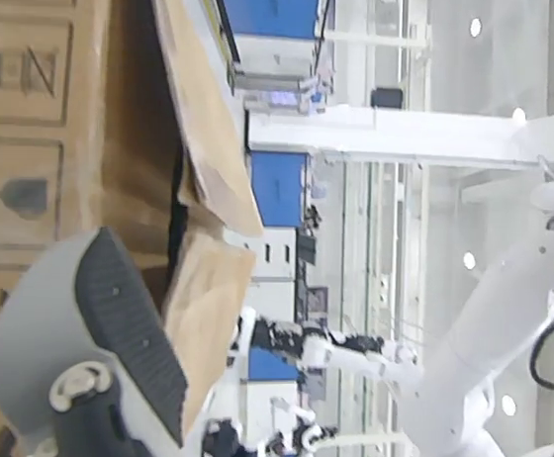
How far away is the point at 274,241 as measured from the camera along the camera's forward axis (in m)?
3.272

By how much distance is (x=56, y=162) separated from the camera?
0.156 meters

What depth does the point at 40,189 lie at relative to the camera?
155 mm

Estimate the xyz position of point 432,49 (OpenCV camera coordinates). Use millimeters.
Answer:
(2146, -2494, 6355)

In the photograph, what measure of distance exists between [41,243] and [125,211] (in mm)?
39

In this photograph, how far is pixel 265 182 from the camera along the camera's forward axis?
21.991 ft

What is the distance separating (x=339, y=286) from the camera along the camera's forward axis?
747.2cm

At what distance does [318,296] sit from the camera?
7422 mm

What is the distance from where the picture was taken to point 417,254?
702.2 cm

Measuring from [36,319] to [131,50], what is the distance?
0.395 ft

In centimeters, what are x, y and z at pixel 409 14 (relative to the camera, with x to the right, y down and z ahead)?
(177.3, -291.9, 625.6)

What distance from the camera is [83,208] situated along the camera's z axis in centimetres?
15.5

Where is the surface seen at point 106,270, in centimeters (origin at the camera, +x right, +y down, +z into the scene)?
(-3.5, 0.9, 10.4)

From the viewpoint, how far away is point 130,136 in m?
0.187
